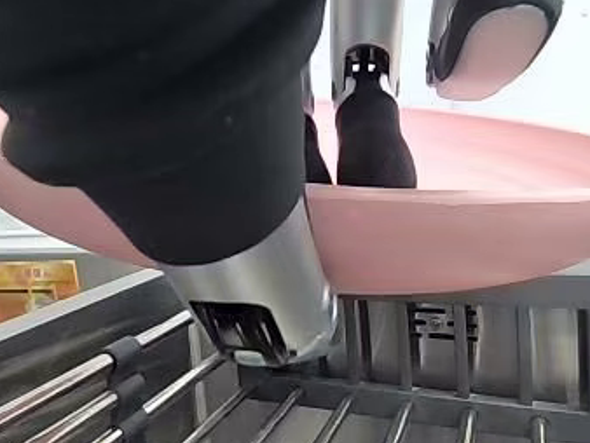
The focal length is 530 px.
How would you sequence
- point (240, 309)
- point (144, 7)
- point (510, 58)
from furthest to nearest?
point (510, 58) > point (240, 309) > point (144, 7)

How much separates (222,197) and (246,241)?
11mm

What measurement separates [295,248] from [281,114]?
1.14 inches

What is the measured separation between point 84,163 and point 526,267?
88 mm

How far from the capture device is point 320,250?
3.92 inches

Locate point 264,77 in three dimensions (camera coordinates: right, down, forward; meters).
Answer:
(-0.004, -0.017, 0.061)

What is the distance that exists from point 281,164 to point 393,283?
1.72 inches

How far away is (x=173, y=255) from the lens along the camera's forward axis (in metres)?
0.081

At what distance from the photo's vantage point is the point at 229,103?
60 millimetres

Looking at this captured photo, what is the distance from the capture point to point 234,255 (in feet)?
0.274

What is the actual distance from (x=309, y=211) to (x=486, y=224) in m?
0.032

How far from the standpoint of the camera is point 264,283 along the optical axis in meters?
0.092

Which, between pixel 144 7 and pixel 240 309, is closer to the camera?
pixel 144 7

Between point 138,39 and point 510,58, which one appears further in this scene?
point 510,58

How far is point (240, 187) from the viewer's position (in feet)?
0.237

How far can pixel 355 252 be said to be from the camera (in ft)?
0.333

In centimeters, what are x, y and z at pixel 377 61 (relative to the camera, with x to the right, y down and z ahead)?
(2.3, -4.5, 15.1)

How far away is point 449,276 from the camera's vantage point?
108mm

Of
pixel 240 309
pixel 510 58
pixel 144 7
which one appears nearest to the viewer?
pixel 144 7

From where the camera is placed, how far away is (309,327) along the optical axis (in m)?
0.106

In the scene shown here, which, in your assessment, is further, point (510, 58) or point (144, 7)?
point (510, 58)

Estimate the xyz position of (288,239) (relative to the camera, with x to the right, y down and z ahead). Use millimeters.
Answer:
(-1, 3, 89)
